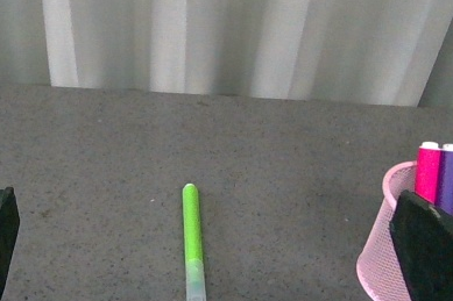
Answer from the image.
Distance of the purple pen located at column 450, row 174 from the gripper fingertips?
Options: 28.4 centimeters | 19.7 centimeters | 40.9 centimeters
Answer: 28.4 centimeters
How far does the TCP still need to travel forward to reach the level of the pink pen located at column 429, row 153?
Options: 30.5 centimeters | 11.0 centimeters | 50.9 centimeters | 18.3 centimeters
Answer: 18.3 centimeters
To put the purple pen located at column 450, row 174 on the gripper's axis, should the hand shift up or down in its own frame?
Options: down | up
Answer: down
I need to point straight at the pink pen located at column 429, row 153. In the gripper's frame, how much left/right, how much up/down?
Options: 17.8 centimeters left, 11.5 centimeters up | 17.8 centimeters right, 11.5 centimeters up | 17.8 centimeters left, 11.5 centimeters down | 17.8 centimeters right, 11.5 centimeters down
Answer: 17.8 centimeters right, 11.5 centimeters down
